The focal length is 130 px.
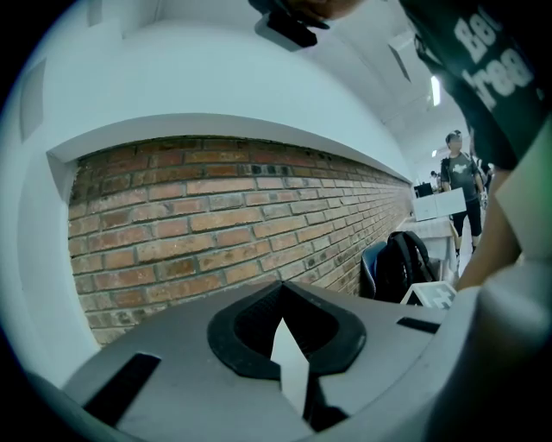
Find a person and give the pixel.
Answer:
(461,182)

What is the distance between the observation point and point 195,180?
37.3cm

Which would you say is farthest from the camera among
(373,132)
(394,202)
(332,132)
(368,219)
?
(394,202)

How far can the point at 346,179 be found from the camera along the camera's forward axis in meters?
0.806

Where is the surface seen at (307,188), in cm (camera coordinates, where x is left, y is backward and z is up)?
(-14.0, -59.8, 14.9)

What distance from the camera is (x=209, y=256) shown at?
35.4cm

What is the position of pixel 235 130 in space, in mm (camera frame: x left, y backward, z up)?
(147, -384, 306)

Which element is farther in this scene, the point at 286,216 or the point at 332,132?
the point at 332,132

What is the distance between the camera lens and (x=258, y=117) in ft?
1.170

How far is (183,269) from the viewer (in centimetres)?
31.2

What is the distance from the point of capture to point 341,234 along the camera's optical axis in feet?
2.177

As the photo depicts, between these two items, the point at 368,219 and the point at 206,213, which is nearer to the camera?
the point at 206,213

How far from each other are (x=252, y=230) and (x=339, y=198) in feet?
1.804

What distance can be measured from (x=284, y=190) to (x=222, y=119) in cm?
33.8

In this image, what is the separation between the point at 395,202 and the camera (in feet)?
4.633

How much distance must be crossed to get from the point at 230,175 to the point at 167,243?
296mm

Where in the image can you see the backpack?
[401,263]

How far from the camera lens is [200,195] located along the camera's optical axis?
1.230 ft

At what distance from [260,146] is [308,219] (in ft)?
1.249
